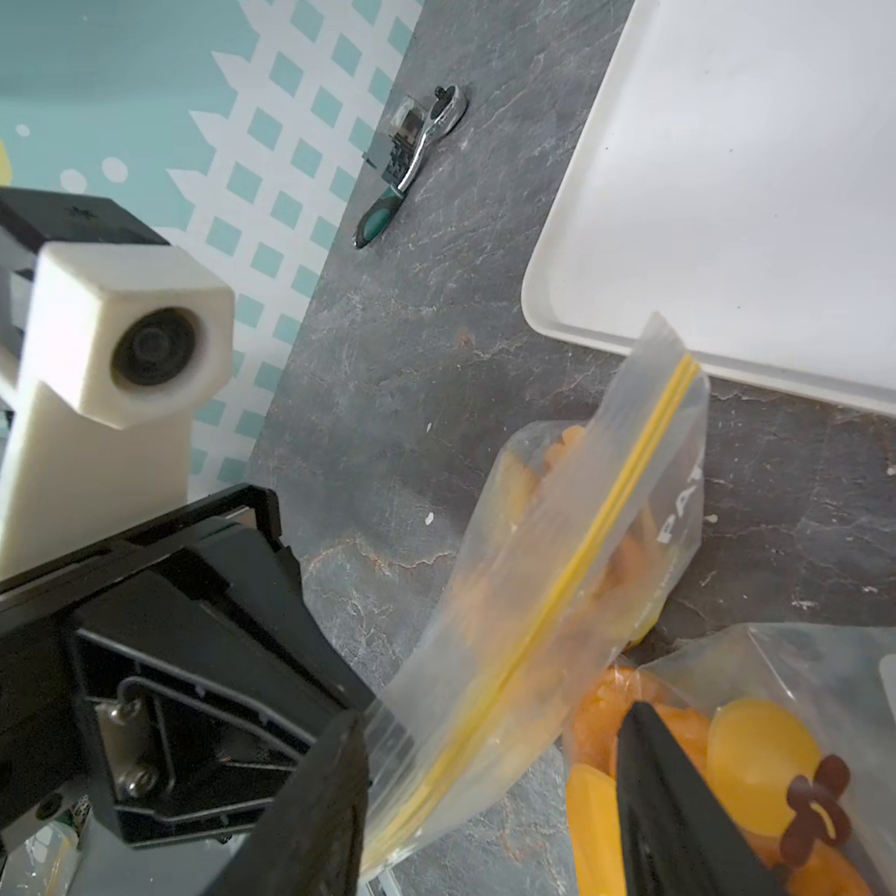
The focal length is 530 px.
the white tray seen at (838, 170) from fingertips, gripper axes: 13.1 cm to the right / 8.9 cm up / 15.9 cm forward
